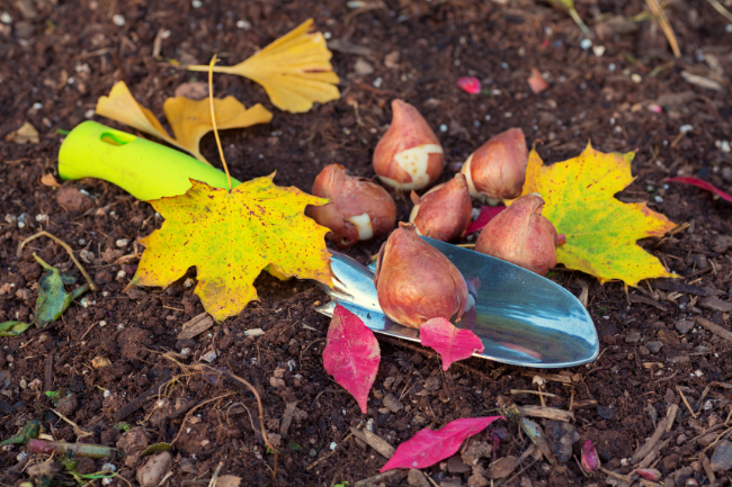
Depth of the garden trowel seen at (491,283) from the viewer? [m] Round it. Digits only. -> 0.39
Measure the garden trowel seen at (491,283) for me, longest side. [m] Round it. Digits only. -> 0.26
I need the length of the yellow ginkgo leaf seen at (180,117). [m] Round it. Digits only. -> 0.10
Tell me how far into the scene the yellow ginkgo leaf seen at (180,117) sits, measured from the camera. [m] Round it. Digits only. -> 0.48
